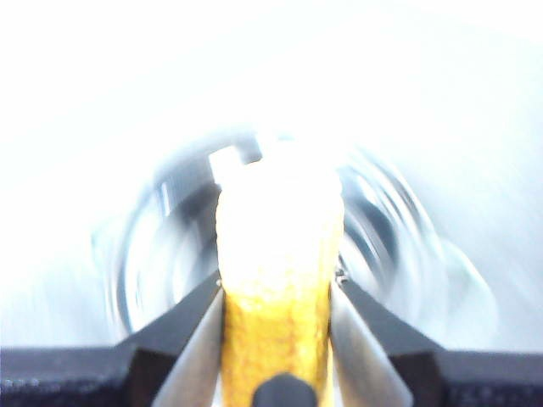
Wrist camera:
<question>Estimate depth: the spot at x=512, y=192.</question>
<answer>Roughly 0.418 meters.</answer>
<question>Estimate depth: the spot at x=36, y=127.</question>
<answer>Roughly 0.536 meters.</answer>
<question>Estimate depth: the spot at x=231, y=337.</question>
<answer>Roughly 0.108 meters.</answer>
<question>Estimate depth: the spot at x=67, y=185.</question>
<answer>Roughly 0.486 meters.</answer>
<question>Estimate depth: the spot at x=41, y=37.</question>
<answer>Roughly 0.628 meters.</answer>
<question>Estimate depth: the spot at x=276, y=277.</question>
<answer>Roughly 0.101 meters.</answer>
